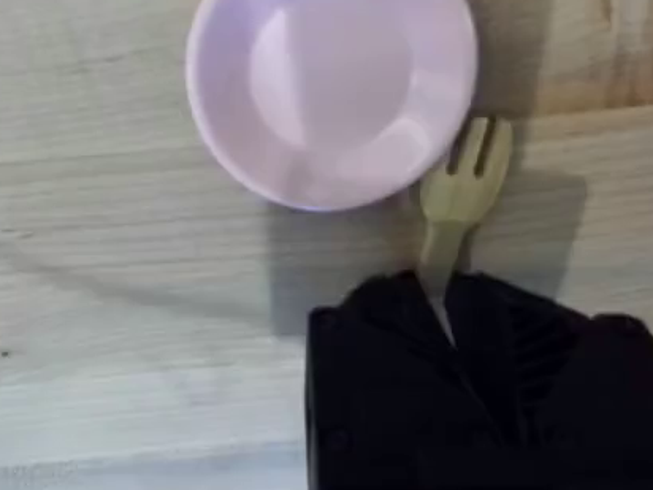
Where along the depth axis is the spot at pixel (59, 121), counting from the camera?
Options: 6.7 in | 9.5 in | 19.1 in | 13.4 in

6.7 in

What's the range from the camera to the pink plate at (332, 81)?
Options: 12.2 in | 6.5 in

6.5 in

distance camera the small wooden fork at (465, 175)
Options: 7.5 in | 4.2 in

7.5 in

ok so the spot at pixel (162, 482) and the spot at pixel (344, 238), which one is further away from the camera in this shot
Options: the spot at pixel (344, 238) | the spot at pixel (162, 482)

the spot at pixel (162, 482)

Is the camera closer to the spot at pixel (72, 327) than to the spot at pixel (276, 486)?
Options: Yes | No

Yes

Roughly how far is the pink plate at (332, 81) from the small wooden fork at (465, 175) in the actual scene?
Options: 2.2 in | 1.1 in | 0.5 in

2.2 in

How much is the distance from the spot at pixel (162, 482) to the spot at pixel (59, 121)?
Options: 6.7 in | 3.4 in

6.7 in

